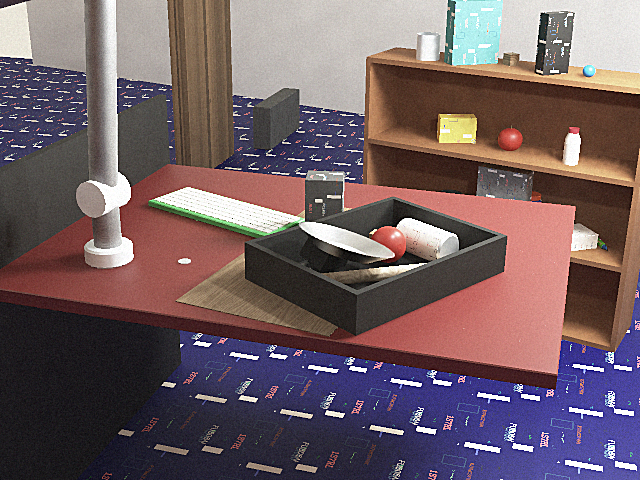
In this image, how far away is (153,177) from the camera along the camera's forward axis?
2.238 m

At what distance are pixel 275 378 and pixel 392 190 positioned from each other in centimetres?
69.5

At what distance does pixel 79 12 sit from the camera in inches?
250.03

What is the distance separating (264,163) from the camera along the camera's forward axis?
443.8 centimetres

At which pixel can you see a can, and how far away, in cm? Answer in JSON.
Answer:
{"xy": [427, 240], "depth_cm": 170.9}

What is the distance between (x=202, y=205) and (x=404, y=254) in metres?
0.499

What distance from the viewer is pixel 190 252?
1.786 meters

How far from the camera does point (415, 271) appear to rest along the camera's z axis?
59.82 inches

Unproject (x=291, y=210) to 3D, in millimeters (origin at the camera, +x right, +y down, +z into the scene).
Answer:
(-65, -68, 2021)

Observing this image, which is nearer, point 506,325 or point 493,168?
point 506,325

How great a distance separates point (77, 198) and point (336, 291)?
556 millimetres

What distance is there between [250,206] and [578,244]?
1.173m

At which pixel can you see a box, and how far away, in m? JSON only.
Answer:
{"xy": [323, 194], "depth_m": 1.819}

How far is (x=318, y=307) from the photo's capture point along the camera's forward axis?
59.68 inches

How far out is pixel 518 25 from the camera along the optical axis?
4735 millimetres

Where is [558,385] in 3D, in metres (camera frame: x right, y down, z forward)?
(0.674, 0.411, 2.490)

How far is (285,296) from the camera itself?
1.581 metres

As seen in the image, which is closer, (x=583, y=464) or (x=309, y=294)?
(x=309, y=294)

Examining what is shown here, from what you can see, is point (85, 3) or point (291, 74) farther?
point (291, 74)
